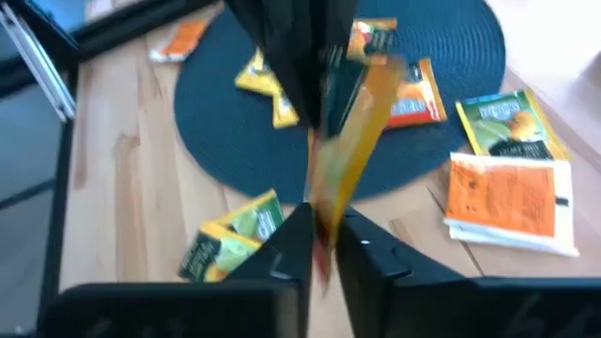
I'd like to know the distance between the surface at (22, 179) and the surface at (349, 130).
About 466 millimeters apart.
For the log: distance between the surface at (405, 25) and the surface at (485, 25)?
Straight line: 82 millimeters.
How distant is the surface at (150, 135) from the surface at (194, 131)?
About 61 millimeters apart.
